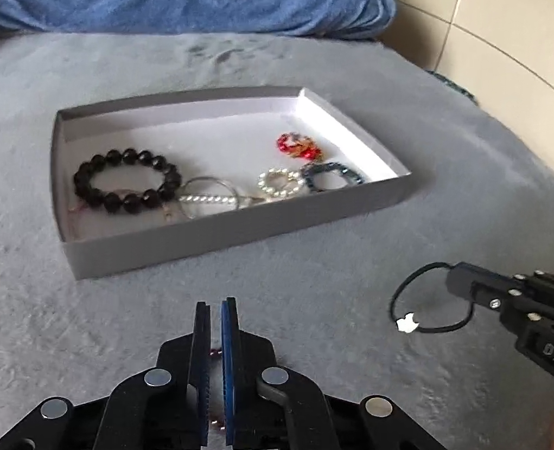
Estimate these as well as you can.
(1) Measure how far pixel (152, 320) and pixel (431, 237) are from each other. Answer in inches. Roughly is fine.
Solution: 10 in
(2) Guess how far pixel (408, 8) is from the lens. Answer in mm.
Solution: 1354 mm
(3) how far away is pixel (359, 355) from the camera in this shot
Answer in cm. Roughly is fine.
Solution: 19 cm
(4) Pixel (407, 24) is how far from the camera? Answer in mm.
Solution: 1394 mm
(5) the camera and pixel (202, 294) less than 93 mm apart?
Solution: no
